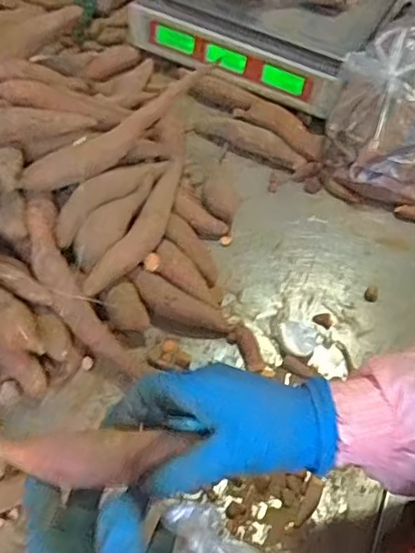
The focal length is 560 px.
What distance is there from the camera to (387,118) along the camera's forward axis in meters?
0.701

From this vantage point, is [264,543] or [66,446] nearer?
[66,446]

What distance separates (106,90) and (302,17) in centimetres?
29.4

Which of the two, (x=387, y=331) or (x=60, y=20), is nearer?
(x=387, y=331)

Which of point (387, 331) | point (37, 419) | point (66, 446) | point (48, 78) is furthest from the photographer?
point (48, 78)

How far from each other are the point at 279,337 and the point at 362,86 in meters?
0.355

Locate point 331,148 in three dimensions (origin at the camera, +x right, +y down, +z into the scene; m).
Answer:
(0.166, -0.166, 0.745)

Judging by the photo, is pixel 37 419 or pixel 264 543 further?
pixel 37 419

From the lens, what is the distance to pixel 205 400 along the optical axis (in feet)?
1.071

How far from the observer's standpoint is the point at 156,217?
2.147 ft

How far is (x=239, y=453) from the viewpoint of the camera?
0.316 m

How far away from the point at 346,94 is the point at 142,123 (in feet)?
0.883

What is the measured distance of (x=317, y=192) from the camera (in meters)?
0.753

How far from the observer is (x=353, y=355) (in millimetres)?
590

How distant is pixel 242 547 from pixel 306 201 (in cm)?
52.2

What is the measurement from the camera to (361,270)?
0.668 meters

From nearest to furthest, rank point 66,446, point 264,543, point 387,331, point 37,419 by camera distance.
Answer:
point 66,446 < point 264,543 < point 37,419 < point 387,331

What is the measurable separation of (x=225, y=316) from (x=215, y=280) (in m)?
0.049

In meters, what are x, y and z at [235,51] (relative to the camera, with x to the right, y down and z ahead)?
(0.043, -0.312, 0.820)

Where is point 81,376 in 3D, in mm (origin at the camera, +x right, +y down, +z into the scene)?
(-131, 107, 588)

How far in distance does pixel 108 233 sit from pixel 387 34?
452 millimetres

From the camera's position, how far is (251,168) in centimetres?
78.1

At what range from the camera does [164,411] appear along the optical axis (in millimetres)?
333
